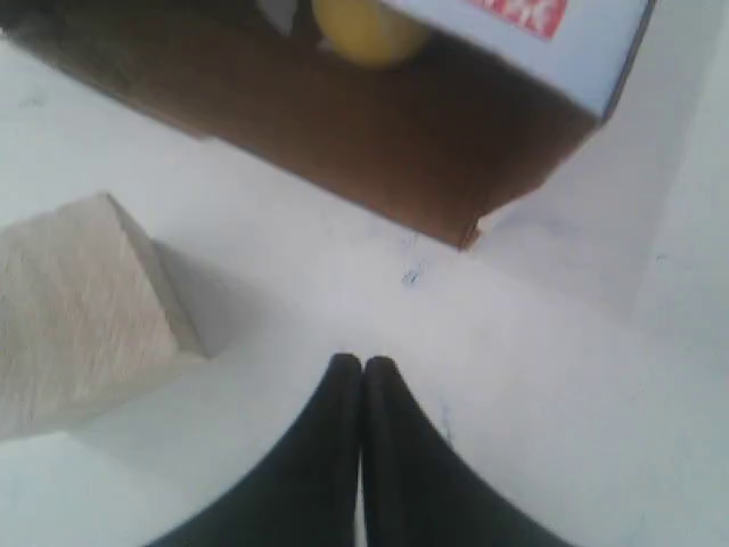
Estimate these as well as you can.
Are the gripper and the box seen at (431,141) aligned to within 2 cm? -> No.
Are the gripper and the yellow tennis ball aligned to within 4 cm? -> No.
The box seen at (431,141) is how far from the camera? -> 26.2 cm.
